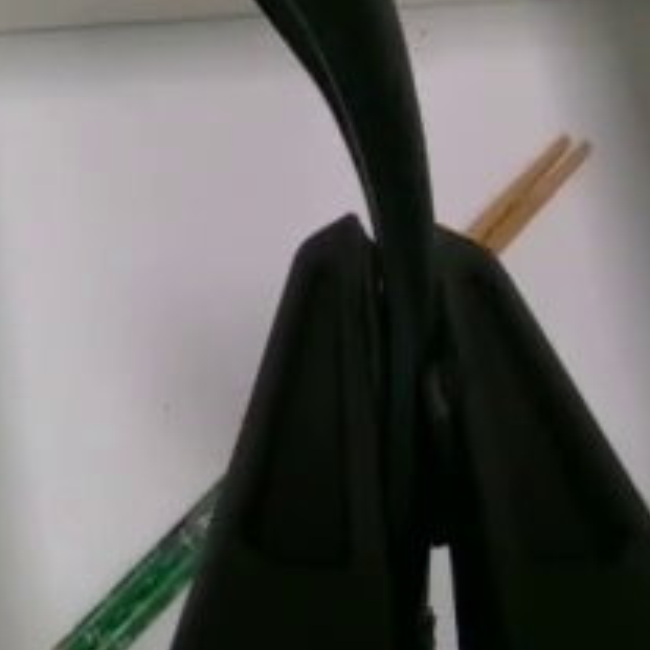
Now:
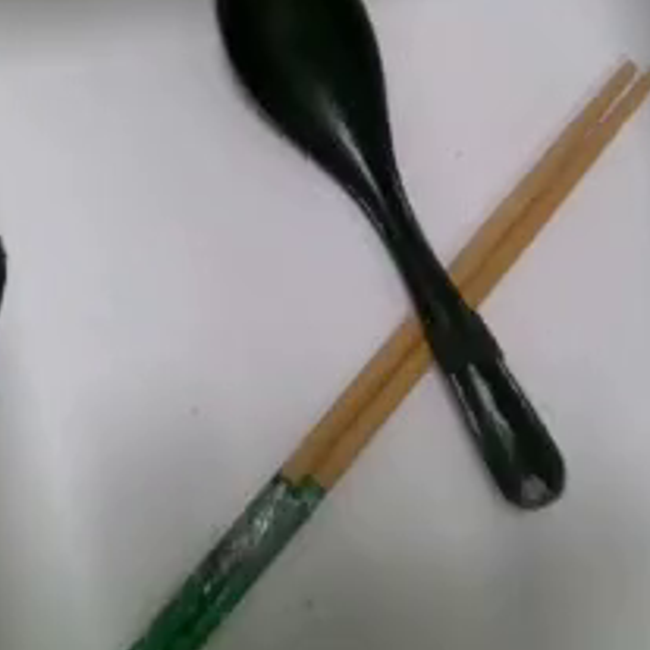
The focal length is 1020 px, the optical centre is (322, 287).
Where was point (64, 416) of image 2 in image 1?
[50, 399]
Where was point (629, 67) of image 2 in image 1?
[565, 140]
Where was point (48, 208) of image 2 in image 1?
[53, 219]
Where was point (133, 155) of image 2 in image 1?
[131, 181]
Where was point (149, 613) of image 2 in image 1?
[110, 583]
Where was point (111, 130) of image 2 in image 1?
[114, 158]
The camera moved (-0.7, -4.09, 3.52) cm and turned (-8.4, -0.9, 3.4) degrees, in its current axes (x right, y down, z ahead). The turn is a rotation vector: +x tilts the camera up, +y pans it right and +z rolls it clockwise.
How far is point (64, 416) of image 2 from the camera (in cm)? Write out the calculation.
Same point in image 1: (50, 399)
Lens distortion: small
With the camera's turn undone = (50, 399) rotated by (8.4, 0.9, -3.4) degrees = (71, 264)
Shift in y = 264 - 416 = -152 px
Pixels from centre = 264 - 287 = -23 px
Depth = (focal length · move down - pixels from centre · move ahead) / shift = (1020 · (-4.09) - (-23) · 3.52) / (-152) = (-4171.8 - (-80.96)) / (-152) = -4090.84 / (-152) = 26.9 cm
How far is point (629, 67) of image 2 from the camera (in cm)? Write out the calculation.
Same point in image 1: (565, 140)
Lens distortion: small
With the camera's turn undone = (565, 140) rotated by (8.4, 0.9, -3.4) degrees = (577, -33)
Shift in y = -33 - 67 = -100 px
Pixels from centre = -33 - 287 = -320 px
Depth = (focal length · move down - pixels from centre · move ahead) / shift = (1020 · (-4.09) - (-320) · 3.52) / (-100) = (-4171.8 - (-1126.4)) / (-100) = -3045.4 / (-100) = 30.5 cm
